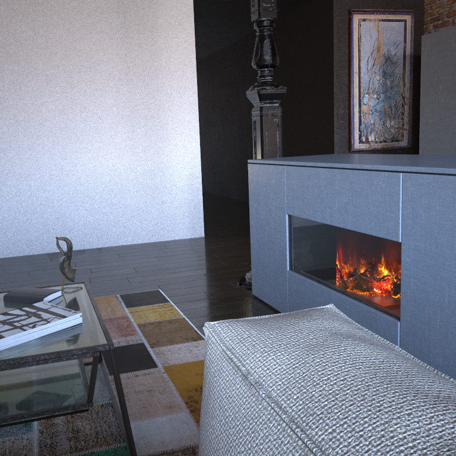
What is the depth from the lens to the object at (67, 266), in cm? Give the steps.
Opposite edges: (65, 237), (71, 292)
True size parallel to the image plane ≈ 22.0 cm
Size in pixels = √((71 - 65)² + (292 - 237)²) = 55 px
Focal length ≈ 530 px
Distance = focal length × true size / size in pixels = 530 × 22.0 / 55 = 212.0 cm
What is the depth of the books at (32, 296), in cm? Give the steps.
Opposite edges: (3, 296), (61, 296)
True size parallel to the image plane ≈ 22.1 cm
Size in pixels = 61 - 3 = 58 px
Distance = focal length × true size / size in pixels = 530 × 22.1 / 58 = 201.9 cm
